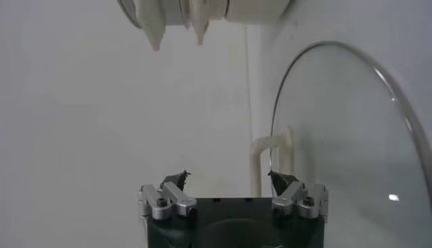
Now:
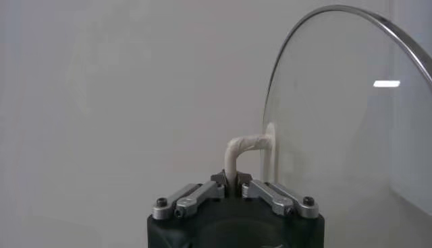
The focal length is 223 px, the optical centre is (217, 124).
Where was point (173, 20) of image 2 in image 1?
[49, 57]
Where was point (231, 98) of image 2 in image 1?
[100, 133]
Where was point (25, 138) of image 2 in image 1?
out of view
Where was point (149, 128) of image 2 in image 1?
[3, 163]
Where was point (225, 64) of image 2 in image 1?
[97, 101]
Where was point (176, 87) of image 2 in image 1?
[43, 120]
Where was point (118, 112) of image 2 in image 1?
out of view
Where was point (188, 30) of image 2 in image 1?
[63, 67]
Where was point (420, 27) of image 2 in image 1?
[252, 81]
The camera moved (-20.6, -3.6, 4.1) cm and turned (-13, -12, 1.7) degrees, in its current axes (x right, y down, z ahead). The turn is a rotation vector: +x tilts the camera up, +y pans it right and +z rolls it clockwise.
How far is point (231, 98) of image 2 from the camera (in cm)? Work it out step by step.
Match in image 1: (100, 133)
Lens distortion: small
With the camera's turn undone = (100, 133) rotated by (13, 12, -1.7) degrees = (153, 86)
Disparity in x = 153 - 231 = -78 px
Pixels from centre = 153 - 217 = -64 px
Depth = (focal length × move right - pixels from centre × move ahead) / disparity = (223 × (-20.6) - (-64) × 4.1) / (-78) = (-4593.8 - (-262.4)) / (-78) = -4331.4 / (-78) = 55.5 cm
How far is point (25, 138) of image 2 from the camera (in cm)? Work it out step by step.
Match in image 1: out of view, so can't triangulate
Estimated depth ≈ 61.3 cm
